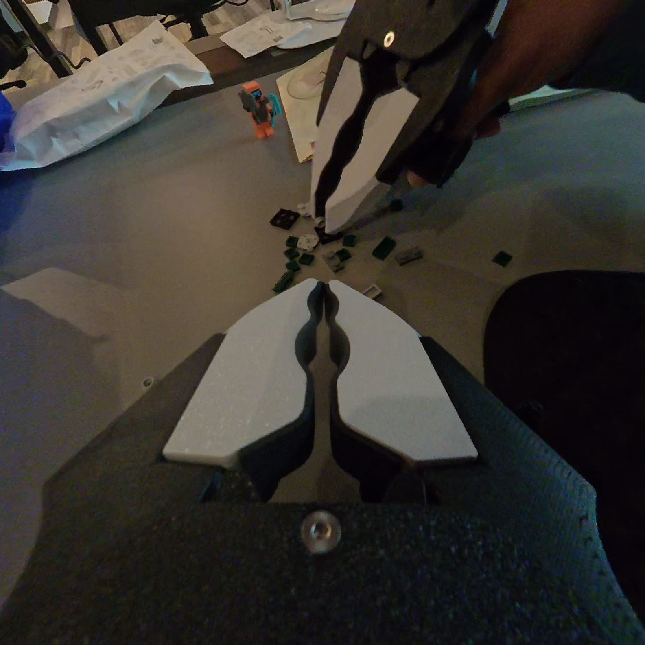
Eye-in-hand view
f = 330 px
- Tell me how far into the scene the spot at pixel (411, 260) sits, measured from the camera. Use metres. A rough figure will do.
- ~0.21 metres
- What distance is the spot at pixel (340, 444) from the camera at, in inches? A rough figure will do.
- ~3 inches
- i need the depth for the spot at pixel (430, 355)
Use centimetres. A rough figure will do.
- ~9 centimetres
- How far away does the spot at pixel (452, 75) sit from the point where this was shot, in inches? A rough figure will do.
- ~5 inches
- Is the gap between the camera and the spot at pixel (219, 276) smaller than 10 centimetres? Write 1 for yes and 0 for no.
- 0
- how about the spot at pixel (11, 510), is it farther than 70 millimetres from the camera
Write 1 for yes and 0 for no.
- 1
